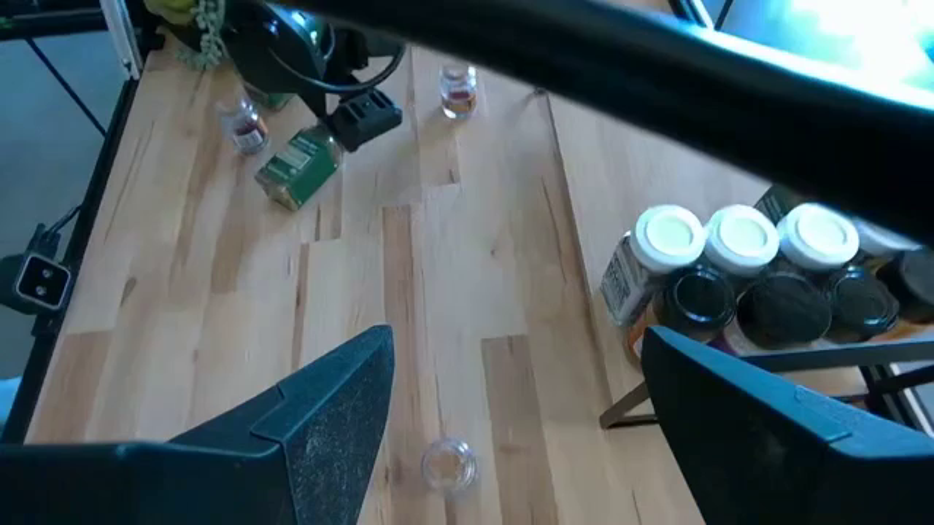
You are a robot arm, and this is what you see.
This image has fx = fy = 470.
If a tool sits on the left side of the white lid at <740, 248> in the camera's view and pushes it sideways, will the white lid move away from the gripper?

Yes.

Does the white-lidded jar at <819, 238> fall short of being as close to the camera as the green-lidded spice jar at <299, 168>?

No.

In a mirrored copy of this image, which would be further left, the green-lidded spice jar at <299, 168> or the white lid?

The white lid.

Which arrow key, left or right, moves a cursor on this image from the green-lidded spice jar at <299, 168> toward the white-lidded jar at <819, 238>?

Right.

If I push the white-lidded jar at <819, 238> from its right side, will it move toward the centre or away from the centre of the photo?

Toward the centre.

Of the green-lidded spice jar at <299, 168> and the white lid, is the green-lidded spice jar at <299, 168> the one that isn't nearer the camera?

Yes.

